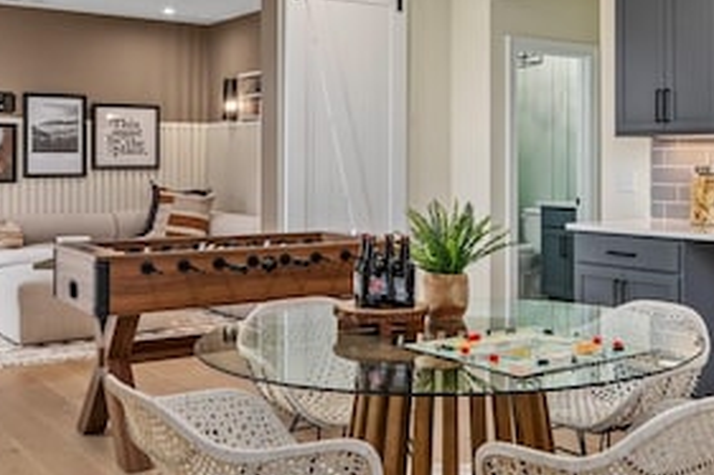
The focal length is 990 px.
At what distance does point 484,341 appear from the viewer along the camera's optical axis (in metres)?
2.64

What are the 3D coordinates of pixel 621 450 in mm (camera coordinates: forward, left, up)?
(1999, -542, -438)

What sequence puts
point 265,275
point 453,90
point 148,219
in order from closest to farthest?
point 265,275 < point 453,90 < point 148,219

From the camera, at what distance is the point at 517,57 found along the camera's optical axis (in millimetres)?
6608

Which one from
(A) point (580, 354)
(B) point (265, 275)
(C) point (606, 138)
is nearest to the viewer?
(A) point (580, 354)

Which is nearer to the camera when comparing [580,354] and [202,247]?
[580,354]

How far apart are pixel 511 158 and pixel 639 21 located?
73.5 inches

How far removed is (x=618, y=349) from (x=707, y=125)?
236 centimetres

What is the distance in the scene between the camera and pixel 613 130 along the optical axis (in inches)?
205

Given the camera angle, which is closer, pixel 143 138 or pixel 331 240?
pixel 331 240

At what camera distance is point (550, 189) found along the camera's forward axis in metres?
7.15

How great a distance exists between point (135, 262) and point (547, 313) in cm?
177

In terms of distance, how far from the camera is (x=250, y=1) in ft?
29.4

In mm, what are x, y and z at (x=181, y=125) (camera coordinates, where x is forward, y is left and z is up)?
(10244, 1724, 1136)

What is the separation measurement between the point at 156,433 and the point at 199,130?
825 centimetres

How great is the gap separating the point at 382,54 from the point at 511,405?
4281mm

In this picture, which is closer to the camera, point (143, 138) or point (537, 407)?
point (537, 407)

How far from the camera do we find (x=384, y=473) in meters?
2.52

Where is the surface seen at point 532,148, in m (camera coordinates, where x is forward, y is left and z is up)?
(6.97, -1.26, 0.64)

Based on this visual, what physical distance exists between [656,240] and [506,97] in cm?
229

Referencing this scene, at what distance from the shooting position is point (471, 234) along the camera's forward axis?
2867 mm

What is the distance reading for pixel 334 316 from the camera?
312 centimetres

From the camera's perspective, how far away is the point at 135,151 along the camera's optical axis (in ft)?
32.9
